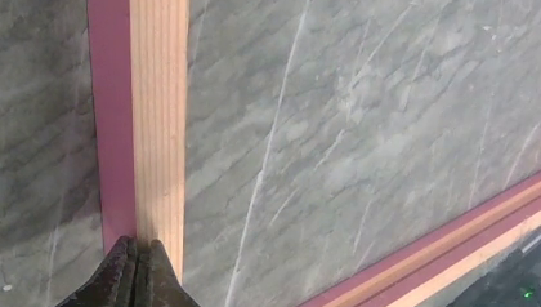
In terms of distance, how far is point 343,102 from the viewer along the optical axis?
0.700 feet

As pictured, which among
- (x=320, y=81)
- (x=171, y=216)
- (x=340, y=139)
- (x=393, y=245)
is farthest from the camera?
(x=393, y=245)

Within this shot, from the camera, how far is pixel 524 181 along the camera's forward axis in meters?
0.383

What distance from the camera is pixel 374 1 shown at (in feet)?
0.658

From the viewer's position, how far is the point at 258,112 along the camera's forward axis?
0.183 m

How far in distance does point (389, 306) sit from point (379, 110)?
0.382 feet

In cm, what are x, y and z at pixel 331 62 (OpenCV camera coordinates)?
(2.0, -3.1, 19.9)

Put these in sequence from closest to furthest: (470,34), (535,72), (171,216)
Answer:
(171,216), (470,34), (535,72)

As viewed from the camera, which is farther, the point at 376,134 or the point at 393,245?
the point at 393,245

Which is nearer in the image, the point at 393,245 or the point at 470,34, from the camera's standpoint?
the point at 470,34

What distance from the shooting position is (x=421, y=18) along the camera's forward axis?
22.4 centimetres

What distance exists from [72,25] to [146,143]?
0.107 ft

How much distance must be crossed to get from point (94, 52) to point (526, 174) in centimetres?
32.2

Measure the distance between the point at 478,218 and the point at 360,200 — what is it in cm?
12.4

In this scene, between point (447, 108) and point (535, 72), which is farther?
point (535, 72)

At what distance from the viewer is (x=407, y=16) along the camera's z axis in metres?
0.218

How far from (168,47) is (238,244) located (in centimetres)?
10.0

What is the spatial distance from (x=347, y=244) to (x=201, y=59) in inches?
5.41

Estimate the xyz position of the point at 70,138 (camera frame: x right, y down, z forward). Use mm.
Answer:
(-51, -4, 137)

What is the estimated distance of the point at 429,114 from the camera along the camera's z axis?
262 mm

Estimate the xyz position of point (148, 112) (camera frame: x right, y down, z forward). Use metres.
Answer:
(-0.029, -0.010, 0.129)

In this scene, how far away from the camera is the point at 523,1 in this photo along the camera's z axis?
274 millimetres

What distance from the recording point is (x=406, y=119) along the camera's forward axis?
0.249 metres
